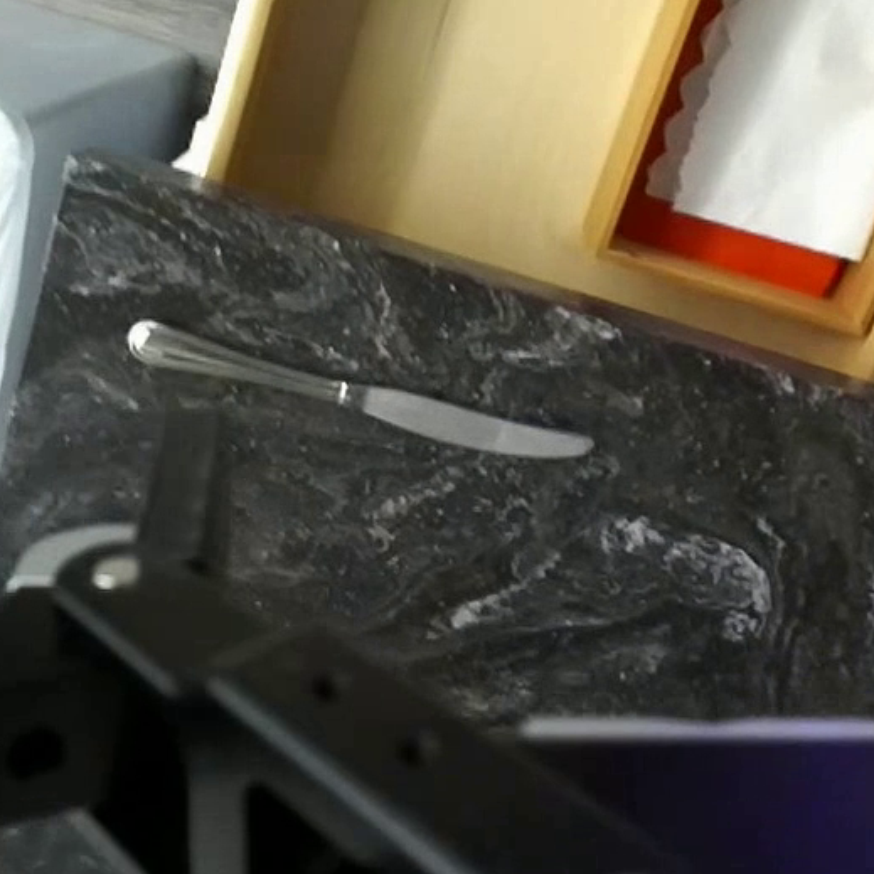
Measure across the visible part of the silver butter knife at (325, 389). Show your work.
Physical size ≈ 22.8 cm
Opposite edges: (126, 337), (579, 457)
Apparent size = √((579 − 126)² + (457 − 337)²) = 469 px
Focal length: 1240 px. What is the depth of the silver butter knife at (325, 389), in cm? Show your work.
Distance = focal length × physical size / apparent size = 1240 × 22.8 / 469 = 60.3 cm
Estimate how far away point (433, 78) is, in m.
0.71
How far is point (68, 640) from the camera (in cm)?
11.1
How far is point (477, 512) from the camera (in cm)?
61.6
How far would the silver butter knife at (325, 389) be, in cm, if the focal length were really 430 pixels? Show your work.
Distance = focal length × physical size / apparent size = 430 × 22.8 / 469 = 20.9 cm
